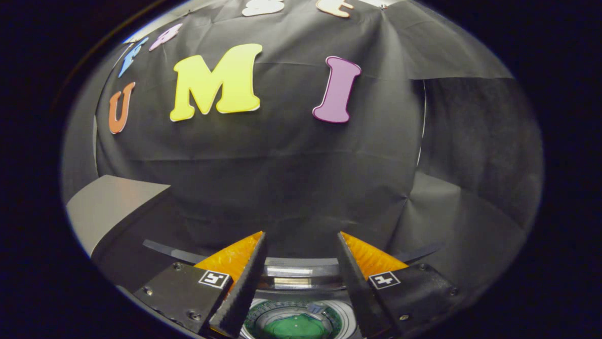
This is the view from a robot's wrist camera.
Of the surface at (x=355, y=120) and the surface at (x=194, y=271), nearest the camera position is the surface at (x=194, y=271).
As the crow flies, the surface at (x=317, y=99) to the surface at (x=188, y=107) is 18.3 in.
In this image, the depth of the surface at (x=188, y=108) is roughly 18.0 in.
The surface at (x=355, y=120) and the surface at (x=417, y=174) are 13.7 in apart.
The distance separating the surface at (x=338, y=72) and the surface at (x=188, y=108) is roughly 21.8 in.
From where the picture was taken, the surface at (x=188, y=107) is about 17.9 in away.
